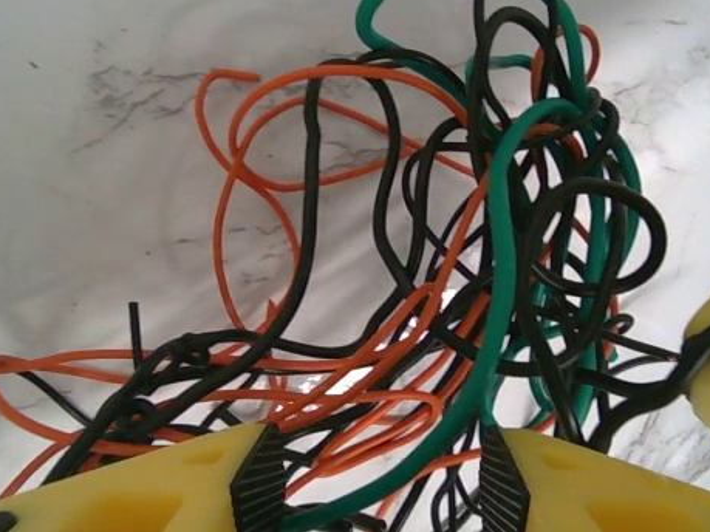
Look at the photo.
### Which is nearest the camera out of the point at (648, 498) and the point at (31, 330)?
The point at (648, 498).

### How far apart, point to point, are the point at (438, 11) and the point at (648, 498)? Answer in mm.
126 millimetres.

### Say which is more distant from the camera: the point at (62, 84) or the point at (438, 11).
The point at (438, 11).

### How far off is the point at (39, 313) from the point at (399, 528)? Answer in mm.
114 millimetres.

